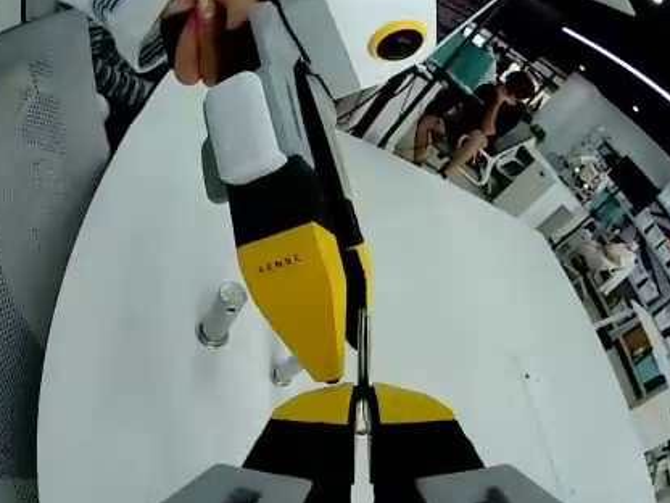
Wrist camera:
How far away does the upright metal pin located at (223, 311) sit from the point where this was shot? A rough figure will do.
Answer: Estimated at 21 cm.
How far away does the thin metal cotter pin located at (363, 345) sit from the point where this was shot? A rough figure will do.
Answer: Estimated at 13 cm.
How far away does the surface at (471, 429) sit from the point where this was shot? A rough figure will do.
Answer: Estimated at 32 cm.
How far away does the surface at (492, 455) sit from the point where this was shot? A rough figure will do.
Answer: Estimated at 31 cm.
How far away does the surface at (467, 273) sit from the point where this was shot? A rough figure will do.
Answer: Estimated at 54 cm.
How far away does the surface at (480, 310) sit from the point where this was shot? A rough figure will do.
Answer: Estimated at 49 cm.
